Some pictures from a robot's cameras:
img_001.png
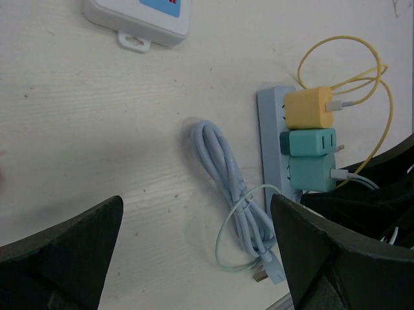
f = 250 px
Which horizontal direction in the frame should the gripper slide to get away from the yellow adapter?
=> left
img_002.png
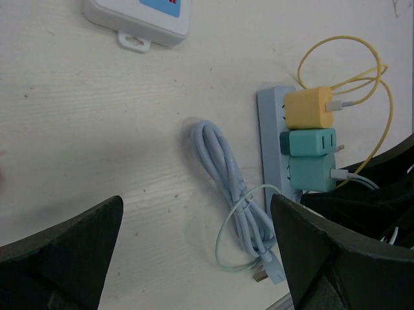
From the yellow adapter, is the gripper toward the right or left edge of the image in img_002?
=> left
